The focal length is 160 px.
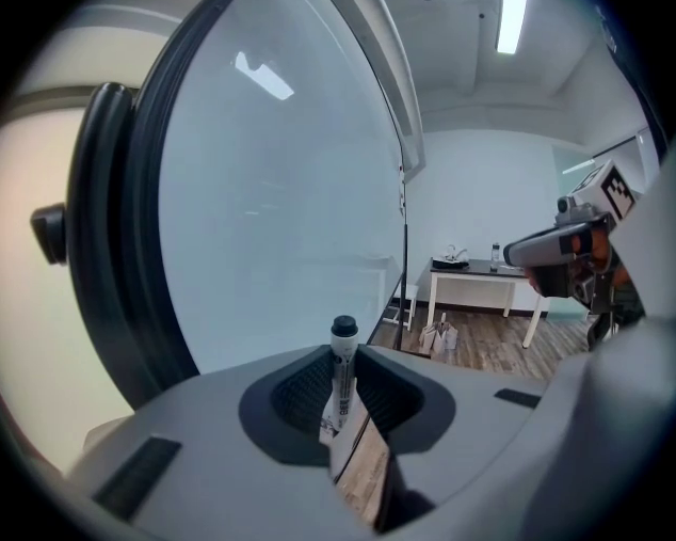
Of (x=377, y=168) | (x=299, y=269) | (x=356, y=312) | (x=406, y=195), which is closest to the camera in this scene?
(x=299, y=269)

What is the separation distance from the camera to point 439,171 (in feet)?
5.62

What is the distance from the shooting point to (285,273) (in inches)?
4.99

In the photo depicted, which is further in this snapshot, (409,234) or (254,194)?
(409,234)

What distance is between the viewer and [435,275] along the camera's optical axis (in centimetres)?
139.2

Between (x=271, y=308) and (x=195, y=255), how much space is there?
0.07m

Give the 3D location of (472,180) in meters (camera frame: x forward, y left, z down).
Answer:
(1.524, -1.719, -1.145)

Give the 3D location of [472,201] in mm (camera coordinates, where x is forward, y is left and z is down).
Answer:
(1582, -1708, -879)

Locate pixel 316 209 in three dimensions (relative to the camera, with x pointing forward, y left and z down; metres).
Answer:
(0.158, 0.022, -0.062)

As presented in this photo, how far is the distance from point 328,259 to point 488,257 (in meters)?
2.41

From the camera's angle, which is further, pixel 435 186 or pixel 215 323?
pixel 435 186

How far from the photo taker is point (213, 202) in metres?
0.07

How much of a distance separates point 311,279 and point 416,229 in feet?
7.37

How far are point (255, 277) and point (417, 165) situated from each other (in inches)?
99.75

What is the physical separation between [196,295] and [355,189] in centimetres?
25.7

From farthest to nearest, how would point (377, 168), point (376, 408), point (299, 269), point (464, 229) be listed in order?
point (464, 229)
point (377, 168)
point (299, 269)
point (376, 408)

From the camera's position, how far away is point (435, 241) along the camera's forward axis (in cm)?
193.3

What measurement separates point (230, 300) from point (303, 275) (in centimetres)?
7.0

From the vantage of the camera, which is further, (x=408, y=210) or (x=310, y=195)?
(x=408, y=210)

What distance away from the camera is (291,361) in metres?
0.08

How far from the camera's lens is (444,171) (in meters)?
1.69

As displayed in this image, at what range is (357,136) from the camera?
249 mm

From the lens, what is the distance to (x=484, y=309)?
176.8 cm
